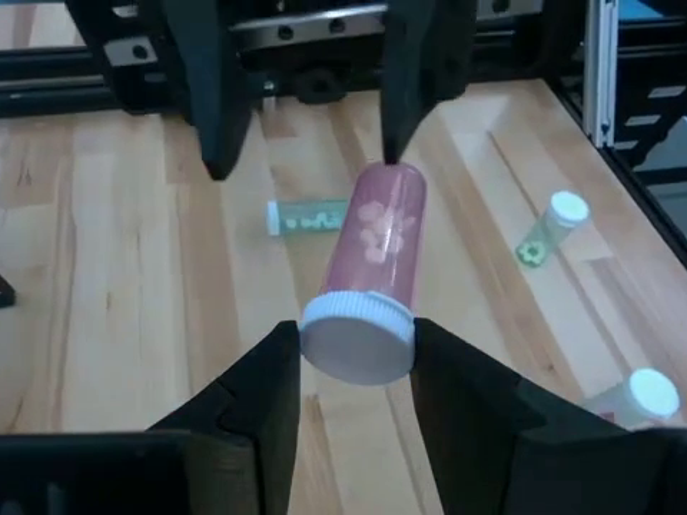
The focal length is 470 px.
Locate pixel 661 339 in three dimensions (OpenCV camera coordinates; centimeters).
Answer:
(23.4, 6.1, 35.6)

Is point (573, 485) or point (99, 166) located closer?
point (573, 485)

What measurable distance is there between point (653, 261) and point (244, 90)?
0.374 m

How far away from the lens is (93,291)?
0.312 metres

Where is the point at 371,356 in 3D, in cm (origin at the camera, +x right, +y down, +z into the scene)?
(0.6, 2.1, 9.9)

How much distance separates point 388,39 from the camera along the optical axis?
0.143m

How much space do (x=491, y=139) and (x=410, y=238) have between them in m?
0.376

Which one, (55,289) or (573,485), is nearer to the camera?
(573,485)

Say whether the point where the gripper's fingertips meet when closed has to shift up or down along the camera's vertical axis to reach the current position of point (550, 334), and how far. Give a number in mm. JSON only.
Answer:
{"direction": "down", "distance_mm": 35}

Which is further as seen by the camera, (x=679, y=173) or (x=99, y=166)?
(x=679, y=173)

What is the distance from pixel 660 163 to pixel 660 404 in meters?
1.955

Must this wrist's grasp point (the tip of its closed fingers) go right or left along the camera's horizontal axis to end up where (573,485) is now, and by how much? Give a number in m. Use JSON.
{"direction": "right", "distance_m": 0.022}

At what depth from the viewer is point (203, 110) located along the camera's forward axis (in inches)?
5.33

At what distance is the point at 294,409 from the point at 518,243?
0.339 m

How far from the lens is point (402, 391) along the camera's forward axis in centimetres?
30.5

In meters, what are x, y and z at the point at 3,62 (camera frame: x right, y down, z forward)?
(-0.315, -0.181, 0.404)

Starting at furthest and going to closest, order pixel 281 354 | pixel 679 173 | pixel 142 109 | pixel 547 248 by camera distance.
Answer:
1. pixel 679 173
2. pixel 547 248
3. pixel 142 109
4. pixel 281 354

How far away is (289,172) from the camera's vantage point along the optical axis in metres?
0.399

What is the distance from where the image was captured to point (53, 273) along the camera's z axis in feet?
1.033

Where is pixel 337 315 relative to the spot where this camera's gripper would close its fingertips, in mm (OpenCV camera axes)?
(-3, -8, -14)

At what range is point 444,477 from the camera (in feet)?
0.276

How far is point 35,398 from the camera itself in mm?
268

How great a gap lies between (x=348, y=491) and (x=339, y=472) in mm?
11

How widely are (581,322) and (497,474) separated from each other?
12.93 inches

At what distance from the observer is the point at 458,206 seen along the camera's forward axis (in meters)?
0.404

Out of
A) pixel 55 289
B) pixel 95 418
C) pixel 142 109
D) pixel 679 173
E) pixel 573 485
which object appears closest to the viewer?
pixel 573 485

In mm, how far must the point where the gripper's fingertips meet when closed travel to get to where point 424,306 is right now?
241
